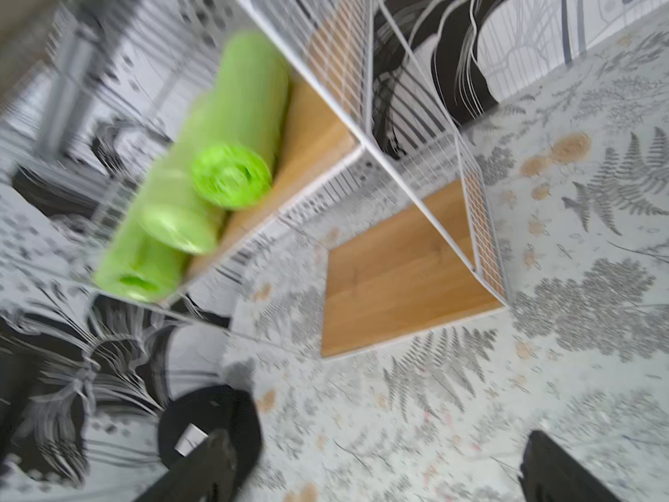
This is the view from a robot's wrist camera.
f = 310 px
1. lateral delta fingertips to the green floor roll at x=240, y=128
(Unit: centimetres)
left by 9.0
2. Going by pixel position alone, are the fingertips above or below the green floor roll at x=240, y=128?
below
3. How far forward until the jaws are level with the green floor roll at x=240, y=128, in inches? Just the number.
6.0
